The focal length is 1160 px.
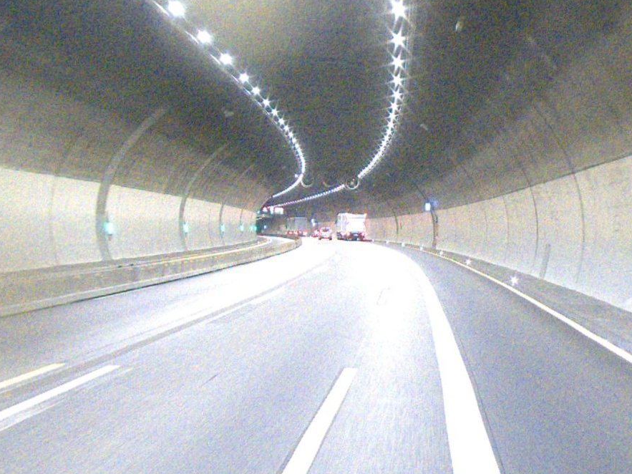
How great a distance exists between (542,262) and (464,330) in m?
20.7

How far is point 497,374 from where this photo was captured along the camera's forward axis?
42.0 ft

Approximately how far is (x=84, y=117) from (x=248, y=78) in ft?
34.4

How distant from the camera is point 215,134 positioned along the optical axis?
2415 inches

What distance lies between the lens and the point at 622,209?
969 inches

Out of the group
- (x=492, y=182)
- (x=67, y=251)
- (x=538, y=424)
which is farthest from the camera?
(x=492, y=182)

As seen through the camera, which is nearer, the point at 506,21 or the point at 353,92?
the point at 506,21

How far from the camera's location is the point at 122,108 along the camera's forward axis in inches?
1686

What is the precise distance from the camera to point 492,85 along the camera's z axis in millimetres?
33665

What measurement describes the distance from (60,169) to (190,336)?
25.1 metres

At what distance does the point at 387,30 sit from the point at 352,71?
1260 cm

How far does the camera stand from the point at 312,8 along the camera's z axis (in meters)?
35.9

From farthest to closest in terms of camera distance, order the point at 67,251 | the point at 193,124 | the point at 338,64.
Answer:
1. the point at 193,124
2. the point at 338,64
3. the point at 67,251

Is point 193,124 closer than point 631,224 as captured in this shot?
No

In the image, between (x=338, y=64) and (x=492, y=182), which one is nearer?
(x=338, y=64)

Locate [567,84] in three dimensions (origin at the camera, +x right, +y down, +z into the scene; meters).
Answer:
(5.46, -3.17, 24.75)

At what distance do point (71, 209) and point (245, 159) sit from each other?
36508 millimetres

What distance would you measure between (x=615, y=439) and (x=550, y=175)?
87.7 feet

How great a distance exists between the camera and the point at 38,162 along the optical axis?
38483 millimetres

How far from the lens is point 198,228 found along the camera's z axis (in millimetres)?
74865

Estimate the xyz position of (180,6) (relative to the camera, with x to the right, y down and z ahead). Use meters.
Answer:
(-3.81, -6.22, 33.46)

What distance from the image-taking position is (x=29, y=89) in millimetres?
33623

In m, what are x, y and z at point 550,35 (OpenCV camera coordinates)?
(4.69, -3.88, 22.87)
